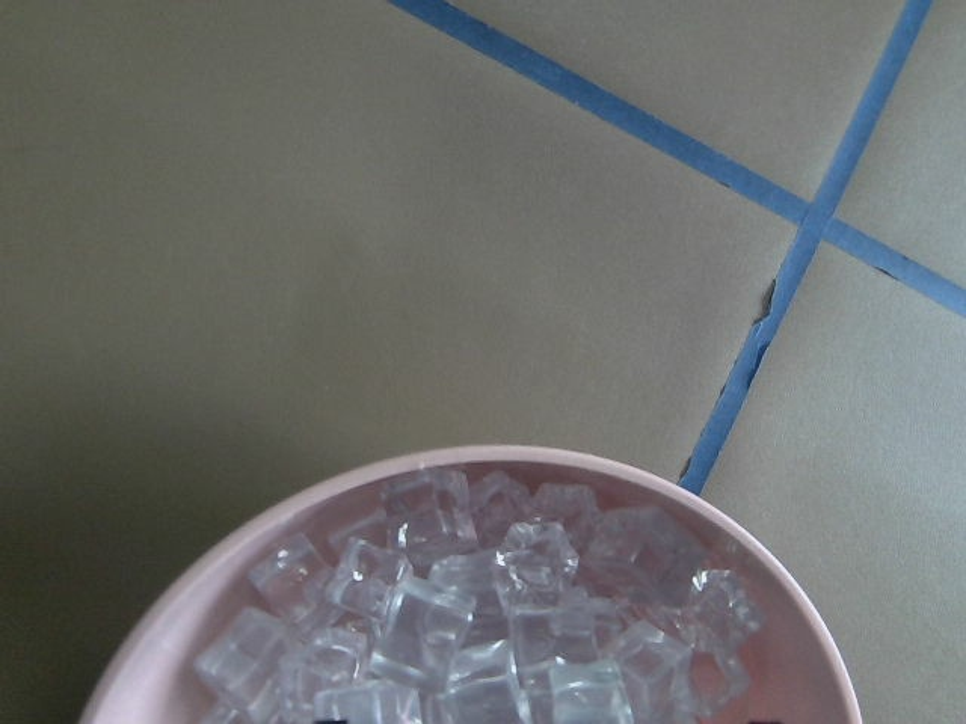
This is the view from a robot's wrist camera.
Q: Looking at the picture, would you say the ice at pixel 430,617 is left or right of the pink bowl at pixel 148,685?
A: right
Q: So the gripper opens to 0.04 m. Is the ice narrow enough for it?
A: Yes
